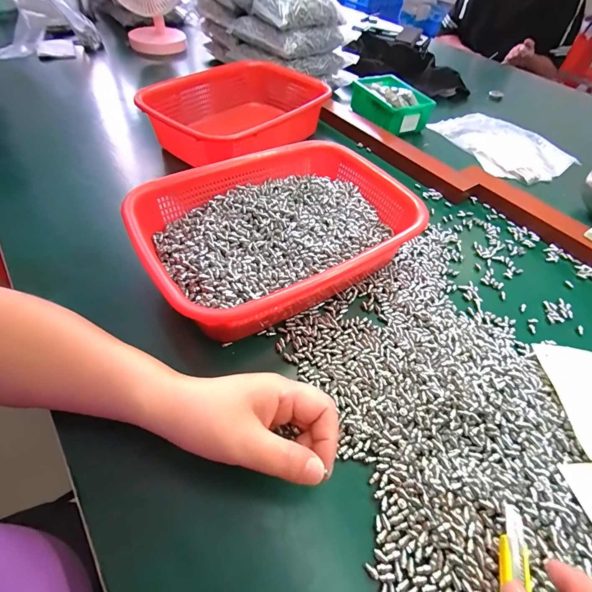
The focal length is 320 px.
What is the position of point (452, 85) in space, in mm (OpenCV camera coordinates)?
(348, -468, 720)

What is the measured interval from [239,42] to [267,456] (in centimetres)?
80.7

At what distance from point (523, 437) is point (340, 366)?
0.512 ft

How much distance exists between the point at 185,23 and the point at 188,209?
36.99 inches

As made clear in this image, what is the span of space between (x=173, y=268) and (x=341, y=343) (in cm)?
17.9

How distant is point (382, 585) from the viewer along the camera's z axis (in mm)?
208

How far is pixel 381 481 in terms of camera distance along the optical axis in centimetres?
24.5

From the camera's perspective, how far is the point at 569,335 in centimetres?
34.6

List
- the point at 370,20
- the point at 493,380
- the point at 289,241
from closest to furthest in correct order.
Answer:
the point at 493,380 → the point at 289,241 → the point at 370,20

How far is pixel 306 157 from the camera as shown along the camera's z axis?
0.433 metres

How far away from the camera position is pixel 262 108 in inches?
25.63

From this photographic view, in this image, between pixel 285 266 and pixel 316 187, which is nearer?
pixel 285 266

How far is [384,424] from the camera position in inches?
10.48

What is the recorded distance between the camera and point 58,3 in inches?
26.85

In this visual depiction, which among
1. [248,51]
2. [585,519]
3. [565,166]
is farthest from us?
[248,51]

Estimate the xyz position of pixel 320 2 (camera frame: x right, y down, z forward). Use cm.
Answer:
(4.5, -54.3, 59.8)

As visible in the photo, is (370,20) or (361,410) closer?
(361,410)

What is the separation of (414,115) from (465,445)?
22.46 inches

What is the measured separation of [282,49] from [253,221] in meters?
0.430

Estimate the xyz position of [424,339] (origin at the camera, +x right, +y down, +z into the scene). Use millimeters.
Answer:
(129, 44, 323)

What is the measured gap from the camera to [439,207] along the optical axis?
1.568 feet

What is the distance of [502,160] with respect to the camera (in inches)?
22.12

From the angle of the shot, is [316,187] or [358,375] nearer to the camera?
[358,375]
